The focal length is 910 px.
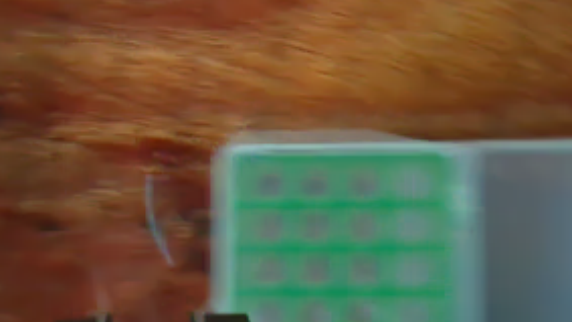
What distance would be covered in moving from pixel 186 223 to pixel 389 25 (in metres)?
0.143

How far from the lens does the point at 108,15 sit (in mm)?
449

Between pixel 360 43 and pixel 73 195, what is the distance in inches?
6.45

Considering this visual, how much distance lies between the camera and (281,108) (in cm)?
46.3

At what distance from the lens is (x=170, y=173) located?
0.460 m

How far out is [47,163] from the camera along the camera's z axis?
17.82 inches

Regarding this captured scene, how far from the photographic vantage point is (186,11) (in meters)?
0.454

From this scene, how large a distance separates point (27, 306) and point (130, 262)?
5.7 cm

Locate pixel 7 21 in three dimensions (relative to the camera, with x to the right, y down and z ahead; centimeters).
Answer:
(-14.0, -7.0, 44.4)

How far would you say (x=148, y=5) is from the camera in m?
0.451

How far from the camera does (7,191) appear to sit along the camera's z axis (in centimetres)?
45.1

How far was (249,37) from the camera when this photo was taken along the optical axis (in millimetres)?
458

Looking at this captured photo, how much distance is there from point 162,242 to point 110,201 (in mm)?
33

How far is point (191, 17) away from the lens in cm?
45.4

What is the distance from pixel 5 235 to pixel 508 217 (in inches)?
9.95

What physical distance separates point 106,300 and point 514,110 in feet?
0.741

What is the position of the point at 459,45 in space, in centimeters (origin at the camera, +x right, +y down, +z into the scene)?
(8.7, -5.8, 47.0)

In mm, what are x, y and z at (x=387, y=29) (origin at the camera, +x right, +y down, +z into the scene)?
(51, -66, 466)
